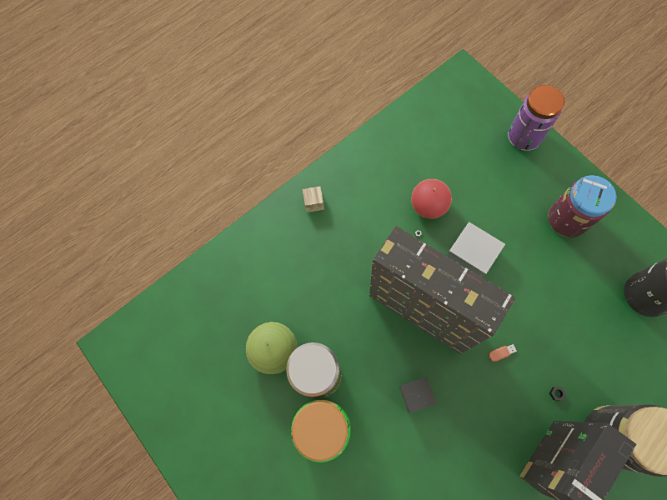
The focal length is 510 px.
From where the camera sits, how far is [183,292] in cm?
86.6

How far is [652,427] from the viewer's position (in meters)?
0.642

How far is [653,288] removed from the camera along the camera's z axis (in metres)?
0.745

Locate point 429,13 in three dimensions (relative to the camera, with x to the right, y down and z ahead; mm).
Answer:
(385, -944, 2033)

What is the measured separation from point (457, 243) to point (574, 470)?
0.363 meters

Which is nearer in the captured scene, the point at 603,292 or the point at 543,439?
the point at 543,439

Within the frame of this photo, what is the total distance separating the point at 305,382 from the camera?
2.311 ft

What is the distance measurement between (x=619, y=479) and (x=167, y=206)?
156.6cm

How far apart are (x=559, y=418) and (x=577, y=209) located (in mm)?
321

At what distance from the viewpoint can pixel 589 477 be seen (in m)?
0.591

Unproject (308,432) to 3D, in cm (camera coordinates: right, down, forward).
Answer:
(-3.4, 24.3, 67.7)

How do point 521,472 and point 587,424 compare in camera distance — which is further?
point 521,472

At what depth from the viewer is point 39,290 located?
1.756 m

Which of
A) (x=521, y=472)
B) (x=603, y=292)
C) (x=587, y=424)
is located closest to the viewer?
(x=587, y=424)

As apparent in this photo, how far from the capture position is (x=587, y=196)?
2.526ft

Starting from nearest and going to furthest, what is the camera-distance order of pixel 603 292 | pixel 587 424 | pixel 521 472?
1. pixel 587 424
2. pixel 521 472
3. pixel 603 292

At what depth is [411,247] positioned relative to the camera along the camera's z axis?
0.647 metres

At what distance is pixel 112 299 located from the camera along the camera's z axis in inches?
68.25

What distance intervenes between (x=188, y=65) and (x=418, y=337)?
1.635 metres

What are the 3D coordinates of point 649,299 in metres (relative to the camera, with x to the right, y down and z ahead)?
(0.475, 0.074, 0.763)

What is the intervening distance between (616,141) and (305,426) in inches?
66.02

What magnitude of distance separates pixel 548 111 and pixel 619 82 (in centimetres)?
137.0

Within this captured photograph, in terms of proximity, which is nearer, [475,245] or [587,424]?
[587,424]
